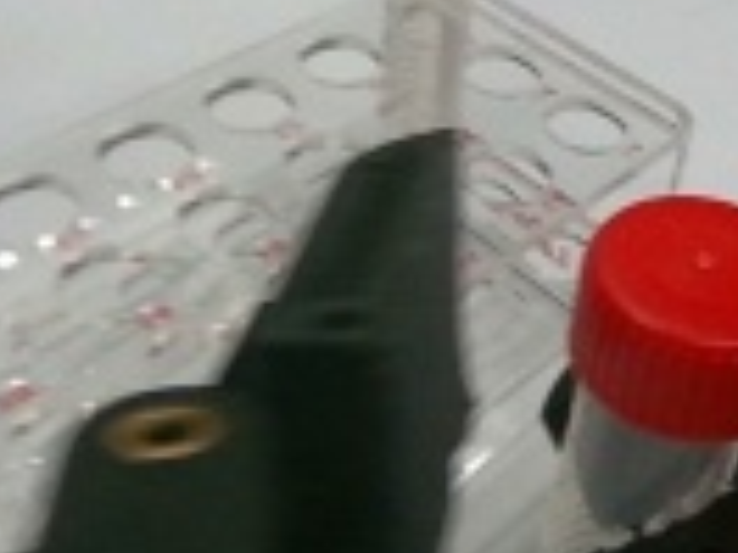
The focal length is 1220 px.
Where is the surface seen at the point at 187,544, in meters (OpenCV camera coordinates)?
(-0.009, 0.014, 0.066)

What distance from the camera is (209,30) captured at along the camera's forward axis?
387mm

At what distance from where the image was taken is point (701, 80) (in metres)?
0.377

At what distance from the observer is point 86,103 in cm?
35.9

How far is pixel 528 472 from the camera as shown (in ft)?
0.892

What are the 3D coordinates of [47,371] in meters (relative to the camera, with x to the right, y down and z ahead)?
(-0.048, 0.014, 0.199)

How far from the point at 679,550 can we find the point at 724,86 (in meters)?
0.285

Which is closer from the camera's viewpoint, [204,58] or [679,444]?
[679,444]

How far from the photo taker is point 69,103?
35.9 centimetres

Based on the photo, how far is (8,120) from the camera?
0.353 m

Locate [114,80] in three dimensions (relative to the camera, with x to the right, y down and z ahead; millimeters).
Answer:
(-72, -57, 367)

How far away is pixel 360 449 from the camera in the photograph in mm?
81

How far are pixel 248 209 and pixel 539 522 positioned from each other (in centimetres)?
9.4

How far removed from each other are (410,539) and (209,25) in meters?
0.321

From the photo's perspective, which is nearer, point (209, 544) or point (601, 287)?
point (209, 544)

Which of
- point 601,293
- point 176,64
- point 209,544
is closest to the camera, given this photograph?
point 209,544

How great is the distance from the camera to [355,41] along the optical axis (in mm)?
267

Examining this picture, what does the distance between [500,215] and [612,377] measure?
12.9 cm

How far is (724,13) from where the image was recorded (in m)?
0.405

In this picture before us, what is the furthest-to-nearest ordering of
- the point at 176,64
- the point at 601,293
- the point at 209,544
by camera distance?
the point at 176,64
the point at 601,293
the point at 209,544

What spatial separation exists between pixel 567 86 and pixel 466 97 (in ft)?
0.074

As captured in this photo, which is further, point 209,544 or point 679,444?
point 679,444
